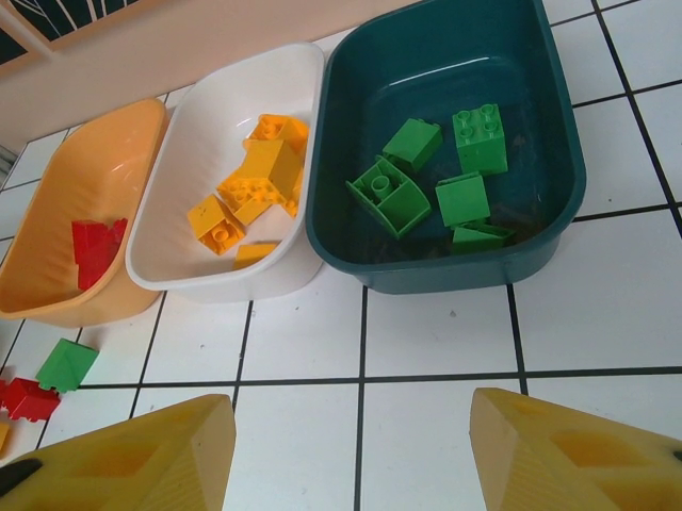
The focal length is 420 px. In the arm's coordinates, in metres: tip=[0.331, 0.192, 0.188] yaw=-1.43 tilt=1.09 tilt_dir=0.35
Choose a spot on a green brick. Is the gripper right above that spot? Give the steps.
Green brick: at (480, 133)
Where the gripper would land: (472, 484)
Gap right in the picture ≈ 0.050 m
Gap up in the picture ≈ 0.206 m
Picture right, in the arm's axes = (cos(yaw), sin(yaw)) = (cos(-1.43), sin(-1.43)) = (0.140, -0.990)
Picture up, in the arm's axes = (-sin(yaw), cos(yaw)) = (0.990, 0.140)
Move = gap right * picture right + gap up * picture up = 0.050 * (0.140, -0.990) + 0.206 * (0.990, 0.140) = (0.211, -0.021) m
Goal = tip + move = (0.331, 0.192) + (0.211, -0.021) = (0.542, 0.171) m
Length of the move = sqrt(0.211^2 + (-0.021)^2) = 0.212 m
Lined up (within 0.02 m)? 0.212 >= 0.02, so no
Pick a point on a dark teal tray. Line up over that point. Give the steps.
Dark teal tray: at (434, 59)
Where the gripper would land: (472, 484)
Gap right in the picture ≈ 0.033 m (measured parallel to the ground, though from here the point appears left of the landing spot)
Gap up in the picture ≈ 0.332 m
Picture right, in the arm's axes = (cos(yaw), sin(yaw)) = (cos(-1.43), sin(-1.43)) = (0.140, -0.990)
Picture up, in the arm's axes = (-sin(yaw), cos(yaw)) = (0.990, 0.140)
Move = gap right * picture right + gap up * picture up = 0.033 * (0.140, -0.990) + 0.332 * (0.990, 0.140) = (0.333, 0.014) m
Goal = tip + move = (0.331, 0.192) + (0.333, 0.014) = (0.664, 0.206) m
Length of the move = sqrt(0.333^2 + 0.014^2) = 0.333 m
Lined up before the move (within 0.02 m)? 0.333 >= 0.02, so no
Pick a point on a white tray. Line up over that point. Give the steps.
White tray: at (216, 114)
Where the gripper would land: (472, 484)
Gap right in the picture ≈ -0.190 m
Gap up in the picture ≈ 0.347 m
Picture right, in the arm's axes = (cos(yaw), sin(yaw)) = (cos(-1.43), sin(-1.43)) = (0.140, -0.990)
Picture up, in the arm's axes = (-sin(yaw), cos(yaw)) = (0.990, 0.140)
Move = gap right * picture right + gap up * picture up = -0.190 * (0.140, -0.990) + 0.347 * (0.990, 0.140) = (0.317, 0.237) m
Goal = tip + move = (0.331, 0.192) + (0.317, 0.237) = (0.648, 0.429) m
Length of the move = sqrt(0.317^2 + 0.237^2) = 0.396 m
Lined up before the move (within 0.02 m)? 0.396 >= 0.02, so no
